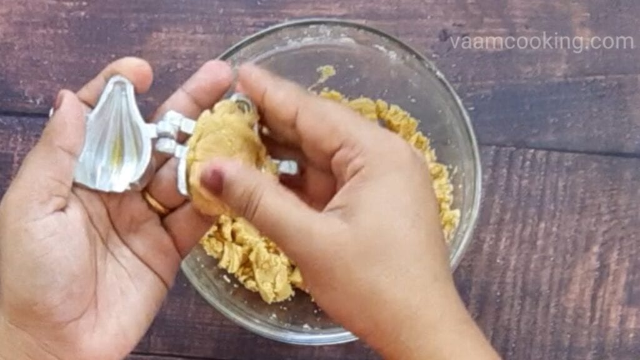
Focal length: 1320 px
what depth is the open mold half at
A. 75.0 cm
B. 115.5 cm
Answer: A
Could you estimate how far the bowl rim is from the camera?
A. 168.6 cm
B. 79.8 cm
Answer: B
Depth reading at point (70, 79)?
A. 26.6 cm
B. 39.2 cm
C. 57.7 cm
D. 84.9 cm
Answer: D
Distance of the glass bowl seen at (353, 78) from the lens?
A. 175.5 cm
B. 84.1 cm
C. 366.2 cm
Answer: B
